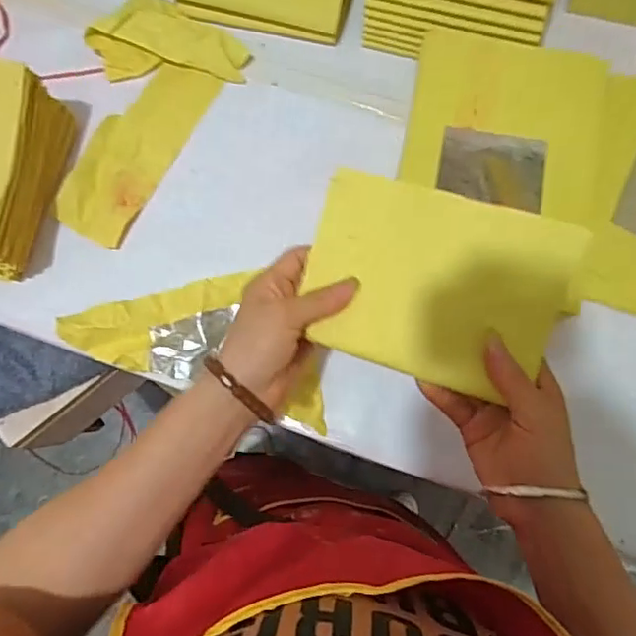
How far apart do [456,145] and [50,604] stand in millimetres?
447

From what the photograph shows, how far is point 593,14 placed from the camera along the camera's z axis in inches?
22.42

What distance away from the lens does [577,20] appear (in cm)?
57.4

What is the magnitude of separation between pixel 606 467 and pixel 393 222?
11.92 inches

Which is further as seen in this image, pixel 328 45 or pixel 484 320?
pixel 328 45

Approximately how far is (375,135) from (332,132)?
4.2 cm

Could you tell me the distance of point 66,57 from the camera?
0.569 m

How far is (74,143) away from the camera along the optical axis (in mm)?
542

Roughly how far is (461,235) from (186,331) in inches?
10.29

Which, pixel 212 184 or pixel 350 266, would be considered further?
pixel 212 184

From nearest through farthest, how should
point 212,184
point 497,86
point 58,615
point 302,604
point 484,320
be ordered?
point 302,604
point 58,615
point 484,320
point 497,86
point 212,184

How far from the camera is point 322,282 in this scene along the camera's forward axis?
38.4 cm

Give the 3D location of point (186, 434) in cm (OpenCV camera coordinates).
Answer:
(-7.8, 6.9, 34.4)

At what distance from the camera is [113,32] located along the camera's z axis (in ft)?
1.802

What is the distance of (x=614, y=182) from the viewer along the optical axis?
52.9cm

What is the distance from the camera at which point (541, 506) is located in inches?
13.00

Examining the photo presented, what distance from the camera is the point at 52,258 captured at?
0.529 meters

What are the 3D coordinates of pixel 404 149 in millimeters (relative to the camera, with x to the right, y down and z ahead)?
(78, -153, 523)

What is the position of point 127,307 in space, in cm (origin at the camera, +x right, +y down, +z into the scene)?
(-16.9, -0.9, 51.0)

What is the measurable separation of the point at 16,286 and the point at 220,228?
0.639 ft

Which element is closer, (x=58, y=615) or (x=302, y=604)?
(x=302, y=604)

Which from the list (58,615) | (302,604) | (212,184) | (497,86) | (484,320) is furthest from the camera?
(212,184)

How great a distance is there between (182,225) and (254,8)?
9.40 inches
